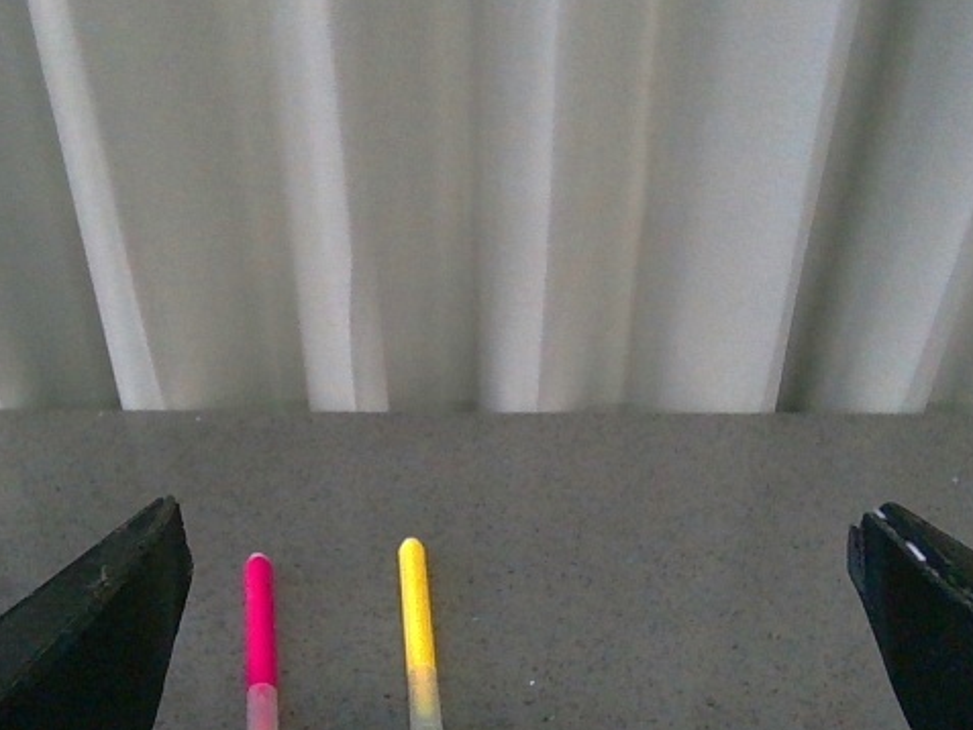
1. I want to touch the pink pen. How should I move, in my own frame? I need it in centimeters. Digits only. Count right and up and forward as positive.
(-10.8, -29.2, 23.3)
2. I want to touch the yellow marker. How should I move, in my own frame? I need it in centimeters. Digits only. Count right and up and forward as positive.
(-2.4, -29.0, 25.0)
